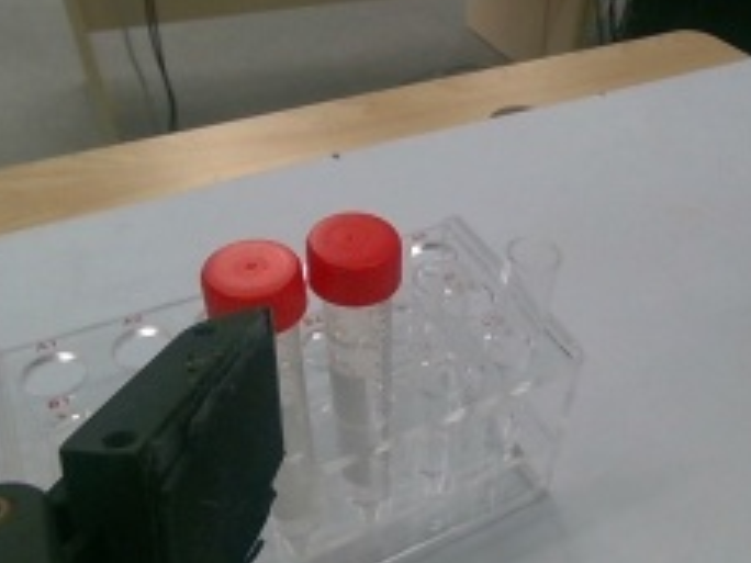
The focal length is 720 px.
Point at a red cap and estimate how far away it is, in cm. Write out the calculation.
Location: (354, 241)
Opposite edges: (307, 260), (400, 260)
Size in the image = 400 - 307 = 93 px
True size ≈ 2.0 cm
Depth = focal length · true size / size in the image = 720 · 2.0 / 93 = 15.5 cm
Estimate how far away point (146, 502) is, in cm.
6.5
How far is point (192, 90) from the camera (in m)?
1.892
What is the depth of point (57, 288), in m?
0.325
